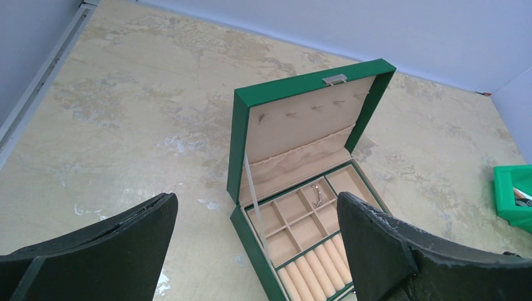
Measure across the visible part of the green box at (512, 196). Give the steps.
Actual size ~ 13.3 cm
Edges: (512, 165), (512, 225)
Size in pixels = 225 - 165 = 60 px
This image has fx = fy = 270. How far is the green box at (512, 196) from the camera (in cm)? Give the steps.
Depth = focal length * actual size / size in pixels = 270 * 13.3 / 60 = 59.9 cm
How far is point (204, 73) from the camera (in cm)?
55.0
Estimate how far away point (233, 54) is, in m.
0.60
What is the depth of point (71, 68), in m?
0.47
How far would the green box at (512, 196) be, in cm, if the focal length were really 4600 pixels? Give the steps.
Depth = focal length * actual size / size in pixels = 4600 * 13.3 / 60 = 1019.7 cm
